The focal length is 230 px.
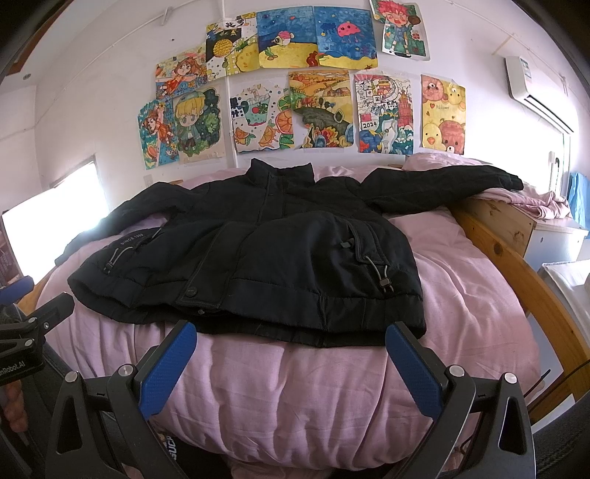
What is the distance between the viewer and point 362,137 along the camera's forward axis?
0.838 meters

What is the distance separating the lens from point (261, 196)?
0.602 m

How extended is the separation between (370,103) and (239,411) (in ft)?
3.405

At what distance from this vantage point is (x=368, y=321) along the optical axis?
18.9 cm

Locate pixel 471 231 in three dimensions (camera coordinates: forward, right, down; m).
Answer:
(0.399, 0.408, -0.055)

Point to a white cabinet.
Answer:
(553, 240)

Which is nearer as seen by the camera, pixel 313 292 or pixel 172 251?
pixel 313 292

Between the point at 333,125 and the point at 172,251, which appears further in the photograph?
the point at 333,125

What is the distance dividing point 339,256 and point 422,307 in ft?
0.330

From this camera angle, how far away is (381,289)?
0.205 m

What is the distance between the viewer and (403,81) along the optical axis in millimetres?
676

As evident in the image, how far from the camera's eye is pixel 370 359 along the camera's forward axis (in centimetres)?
18.1

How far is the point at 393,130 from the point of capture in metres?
0.803

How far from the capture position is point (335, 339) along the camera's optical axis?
192 mm

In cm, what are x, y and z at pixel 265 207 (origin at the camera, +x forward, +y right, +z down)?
(53.6, -6.4, -11.5)

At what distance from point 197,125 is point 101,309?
92.7cm

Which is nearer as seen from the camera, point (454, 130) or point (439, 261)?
point (439, 261)

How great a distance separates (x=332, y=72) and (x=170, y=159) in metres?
0.838
